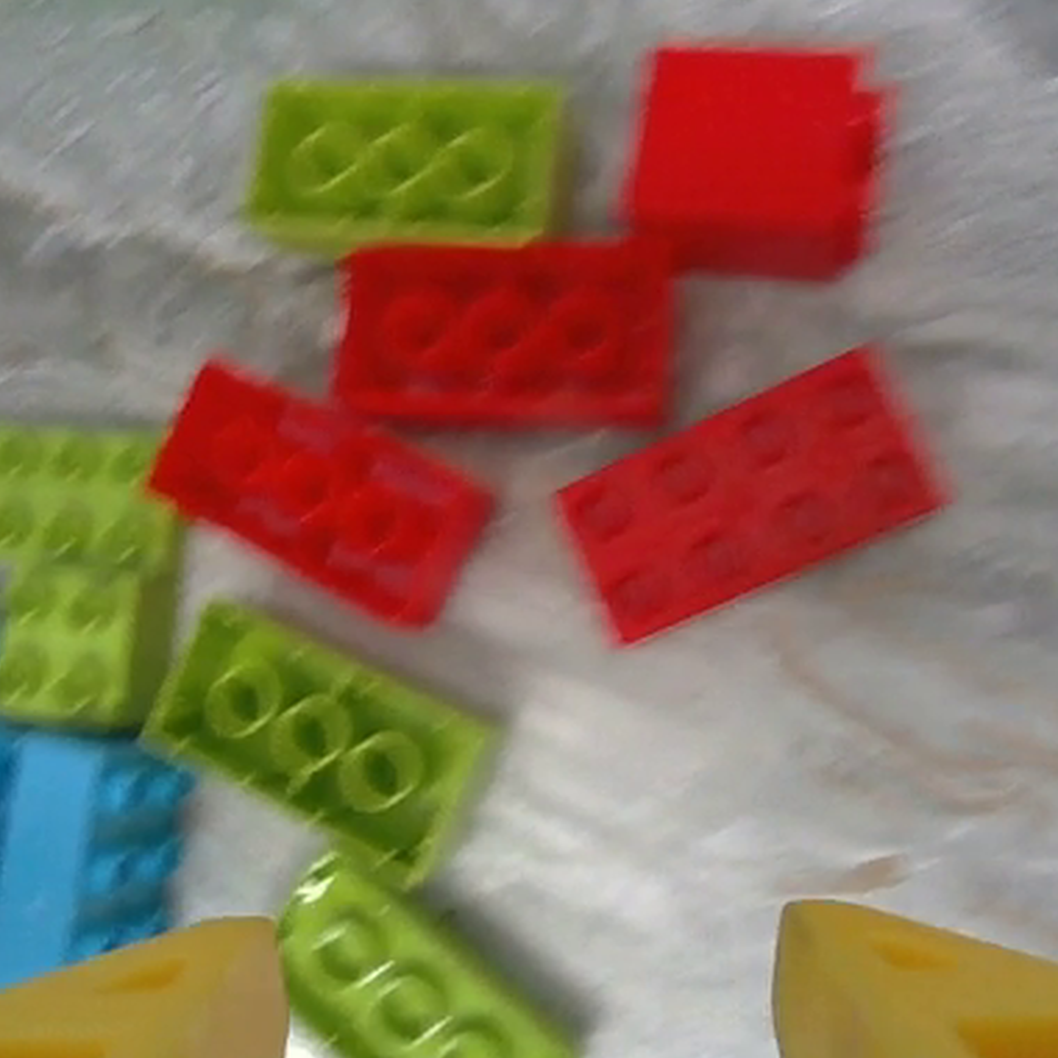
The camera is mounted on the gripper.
The width of the small red lego located at x=755, y=151 is 4.2 cm.
The width across the lime green brick located at x=366, y=160 works out to 3.3 cm.
The camera is separated from the small red lego located at x=755, y=151 by 18.7 cm.
The camera is separated from the flipped lime brick located at x=374, y=758 by 21.0 cm.
